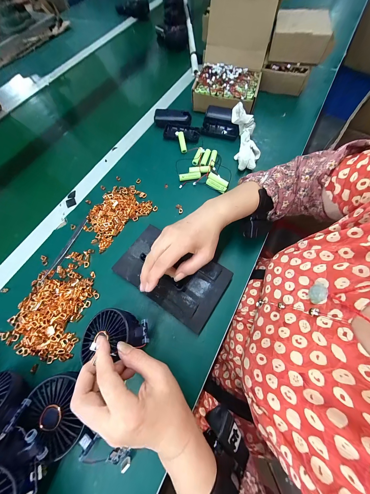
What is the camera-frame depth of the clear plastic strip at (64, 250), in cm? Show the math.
Opposite edges: (87, 220), (40, 285)
Actual size across the line of sight ≈ 15.9 cm
Apparent size = √((87 - 40)² + (285 - 220)²) = 80 px
Focal length ≈ 180 px
Distance = focal length · actual size / apparent size = 180 · 15.9 / 80 = 35.8 cm
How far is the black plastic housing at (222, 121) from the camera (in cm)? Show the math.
Opposite edges: (202, 123), (239, 130)
Actual size across the line of sight ≈ 9.4 cm
Apparent size = √((239 - 202)² + (130 - 123)²) = 38 px
Distance = focal length · actual size / apparent size = 180 · 9.4 / 38 = 44.5 cm
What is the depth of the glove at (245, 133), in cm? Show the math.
Opposite edges: (239, 102), (244, 170)
Actual size across the line of sight ≈ 16.0 cm
Apparent size = √((244 - 239)² + (170 - 102)²) = 68 px
Distance = focal length · actual size / apparent size = 180 · 16.0 / 68 = 42.4 cm
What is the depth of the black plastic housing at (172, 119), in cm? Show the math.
Opposite edges: (153, 118), (191, 117)
Actual size across the line of sight ≈ 9.9 cm
Apparent size = √((191 - 153)² + (118 - 117)²) = 38 px
Distance = focal length · actual size / apparent size = 180 · 9.9 / 38 = 46.9 cm
